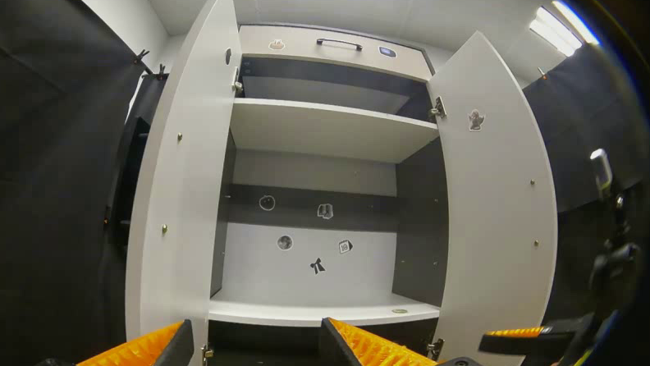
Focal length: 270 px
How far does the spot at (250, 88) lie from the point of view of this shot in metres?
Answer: 0.639 m or so.
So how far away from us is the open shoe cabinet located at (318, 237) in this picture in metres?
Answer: Its depth is about 0.667 m.
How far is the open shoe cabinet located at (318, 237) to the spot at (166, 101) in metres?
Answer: Around 0.556 m, point to point.
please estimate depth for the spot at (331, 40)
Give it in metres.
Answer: It's roughly 0.551 m from the lens.
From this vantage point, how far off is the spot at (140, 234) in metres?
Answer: It's 0.140 m away.
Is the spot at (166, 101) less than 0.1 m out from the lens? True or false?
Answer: False.
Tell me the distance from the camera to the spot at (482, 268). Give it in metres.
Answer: Estimated at 0.387 m.
